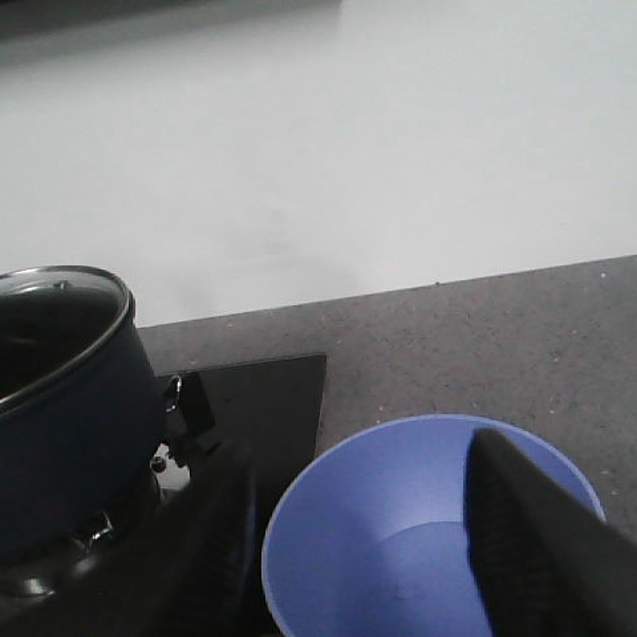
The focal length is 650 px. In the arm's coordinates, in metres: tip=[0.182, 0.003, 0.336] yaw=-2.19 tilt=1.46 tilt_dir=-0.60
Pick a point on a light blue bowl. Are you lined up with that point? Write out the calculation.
Light blue bowl: pixel (365, 540)
Where the gripper would land if it went straight down: below the picture
Offset right in the picture ≈ -0.034 m
Offset up in the picture ≈ 0.171 m
Picture right, in the arm's axes = (cos(yaw), sin(yaw)) = (cos(-2.19), sin(-2.19)) = (-0.580, -0.814)
Picture up, in the arm's axes = (-sin(yaw), cos(yaw)) = (0.814, -0.580)
Move = offset right × picture right + offset up × picture up = -0.034 × (-0.580, -0.814) + 0.171 × (0.814, -0.580) = (0.159, -0.072) m
New position = tip + move = (0.182, 0.003) + (0.159, -0.072) = (0.341, -0.069) m
Length of the move = √(0.159² + (-0.072)²) = 0.175 m
Lined up (within 0.02 m)? 0.175 ≥ 0.02, so no
